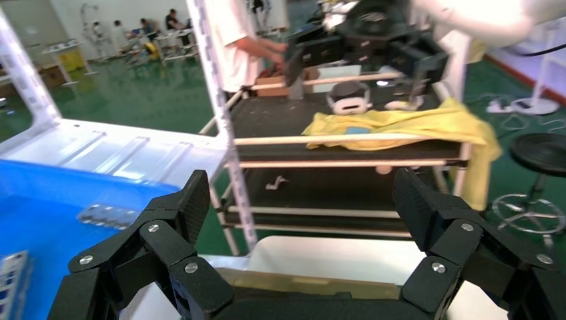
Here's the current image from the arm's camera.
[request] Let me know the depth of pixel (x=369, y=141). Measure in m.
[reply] 1.108 metres.
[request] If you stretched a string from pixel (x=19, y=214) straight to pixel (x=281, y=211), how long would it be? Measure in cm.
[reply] 102.9 centimetres.
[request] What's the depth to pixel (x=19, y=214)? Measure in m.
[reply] 0.491 metres.
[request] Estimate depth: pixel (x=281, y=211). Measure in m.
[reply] 1.410 metres.
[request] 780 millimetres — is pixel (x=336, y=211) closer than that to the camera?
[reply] No.
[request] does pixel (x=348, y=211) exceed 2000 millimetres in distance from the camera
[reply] No.
